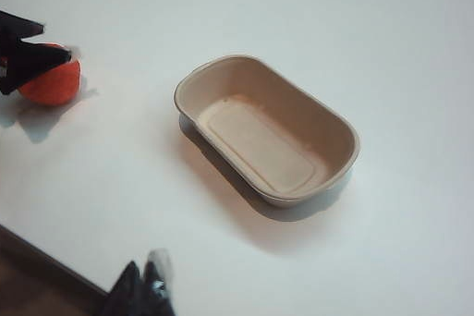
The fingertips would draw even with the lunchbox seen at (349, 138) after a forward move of 254 mm.
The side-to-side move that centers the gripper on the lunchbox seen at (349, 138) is 155 mm to the right.
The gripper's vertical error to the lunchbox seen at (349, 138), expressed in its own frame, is 145 mm down.
